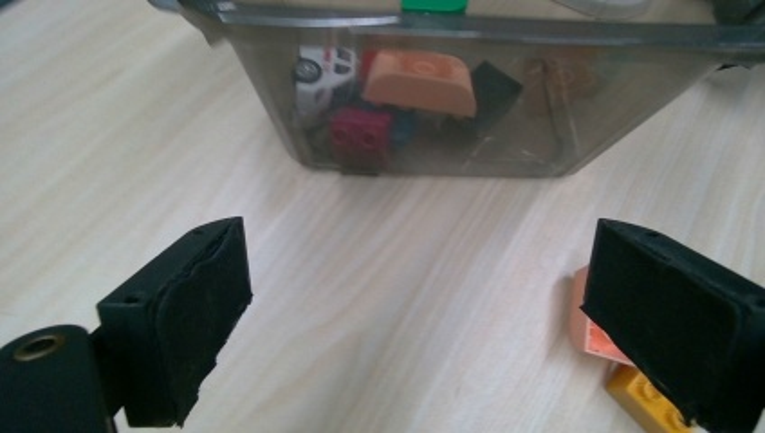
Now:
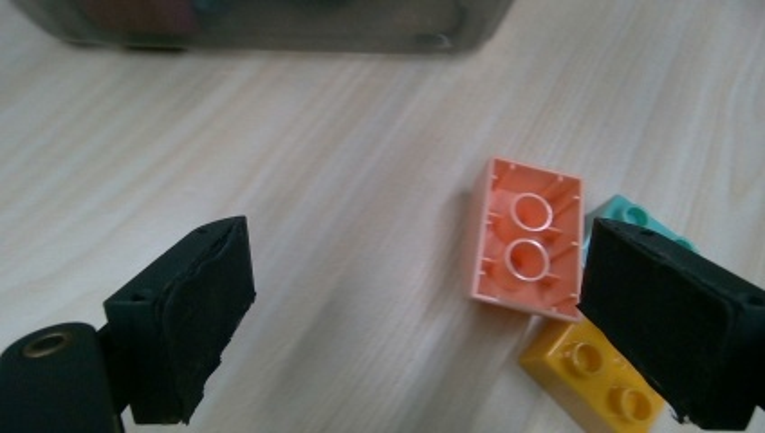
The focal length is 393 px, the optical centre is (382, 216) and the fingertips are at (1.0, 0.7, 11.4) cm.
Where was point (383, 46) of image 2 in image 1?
[507, 169]
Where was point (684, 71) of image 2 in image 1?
[720, 186]
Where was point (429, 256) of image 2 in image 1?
[547, 319]
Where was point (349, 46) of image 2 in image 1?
[484, 168]
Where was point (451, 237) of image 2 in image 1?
[560, 306]
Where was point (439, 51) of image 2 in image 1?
[544, 173]
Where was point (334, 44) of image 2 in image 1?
[474, 167]
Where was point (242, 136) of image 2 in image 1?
[424, 234]
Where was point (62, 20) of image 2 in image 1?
[299, 151]
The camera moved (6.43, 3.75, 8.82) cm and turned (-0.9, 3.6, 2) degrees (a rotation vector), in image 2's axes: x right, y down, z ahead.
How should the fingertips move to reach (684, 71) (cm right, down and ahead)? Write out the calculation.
Match in image 1: (720, 186)
Lens distortion: small
Corrected for the turn = (720, 186) rotated by (0.9, -3.6, -2) degrees = (678, 171)
Disparity in y = 171 - 71 = 100 px
Pixels from centre = 171 - 216 = -45 px
Depth = (focal length * move down - pixels from centre * move ahead) / disparity = (393 * 3.75 - (-45) * 8.82) / 100 = (1473.75 - (-396.9)) / 100 = 1870.65 / 100 = 18.7 cm
Right of the camera: about 14.6 cm
Down from the camera: about -7.0 cm
From the fingertips = (right, down, depth) - fingertips = (14.6, -7.0, 18.7) - (1.0, 0.7, 11.4) = (13.6, -7.7, 7.3) cm
Between the fingers? no
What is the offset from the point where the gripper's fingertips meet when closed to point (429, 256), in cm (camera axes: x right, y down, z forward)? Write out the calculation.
Match in image 1: (547, 319)
Lens distortion: small
Corrected for the turn = (547, 319) rotated by (0.9, -3.6, -2) degrees = (521, 305)
Disparity in x = 521 - 429 = 92 px
Pixels from centre = 521 - 382 = 139 px
Depth = (focal length * move right - pixels from centre * move ahead) / disparity = (393 * 6.43 - 139 * 8.82) / 92 = (2526.99 - 1225.98) / 92 = 1301.01 / 92 = 14.1 cm
Right of the camera = (x - centre x) * depth / focal length = (429 - 382) * 14.1 / 393 = 1.7 cm
Down from the camera = (y - centre y) * depth / focal length = (256 - 216) * 14.1 / 393 = 1.4 cm
From the fingertips = (right, down, depth) - fingertips = (1.7, 1.4, 14.1) - (1.0, 0.7, 11.4) = (0.7, 0.7, 2.7) cm
Between the fingers? no
